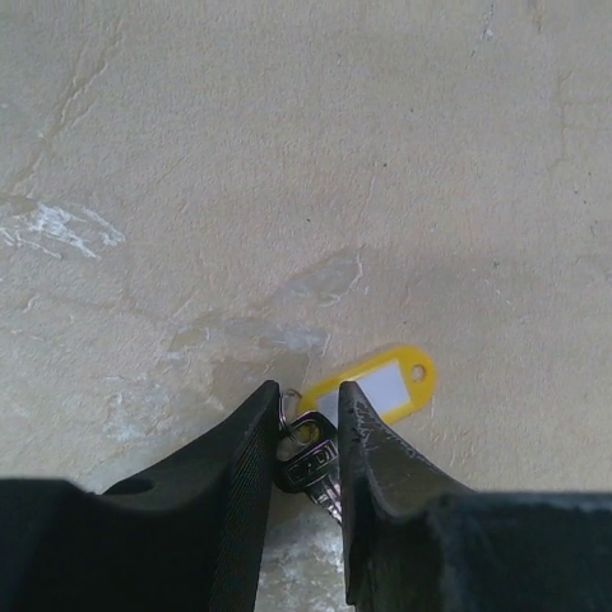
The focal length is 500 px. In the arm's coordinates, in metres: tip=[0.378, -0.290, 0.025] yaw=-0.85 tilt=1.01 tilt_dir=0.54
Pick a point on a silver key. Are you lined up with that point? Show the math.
Silver key: at (309, 472)
Spot straight below the gripper: (303, 393)
Error right in the picture ≈ 0.002 m
Error up in the picture ≈ -0.024 m
Picture right, in the arm's axes = (cos(yaw), sin(yaw)) = (cos(-0.85), sin(-0.85)) = (0.660, -0.751)
Picture up, in the arm's axes = (-sin(yaw), cos(yaw)) = (0.751, 0.660)
Move = error right · picture right + error up · picture up = 0.002 · (0.660, -0.751) + (-0.024) · (0.751, 0.660) = (-0.017, -0.017) m
Target = tip + move = (0.378, -0.290) + (-0.017, -0.017) = (0.361, -0.307) m
Length of the move = √((-0.017)² + (-0.017)²) = 0.024 m
Lined up (within 0.02 m)? 0.024 ≥ 0.02, so no
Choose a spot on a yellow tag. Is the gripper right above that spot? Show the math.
Yellow tag: at (397, 379)
Spot straight below the gripper: (303, 393)
Error right in the picture ≈ 0.031 m
Error up in the picture ≈ 0.005 m
Picture right, in the arm's axes = (cos(yaw), sin(yaw)) = (cos(-0.85), sin(-0.85)) = (0.660, -0.751)
Picture up, in the arm's axes = (-sin(yaw), cos(yaw)) = (0.751, 0.660)
Move = error right · picture right + error up · picture up = 0.031 · (0.660, -0.751) + 0.005 · (0.751, 0.660) = (0.024, -0.020) m
Target = tip + move = (0.378, -0.290) + (0.024, -0.020) = (0.402, -0.310) m
Length of the move = √(0.024² + (-0.020)²) = 0.031 m
Lined up (within 0.02 m)? 0.031 ≥ 0.02, so no
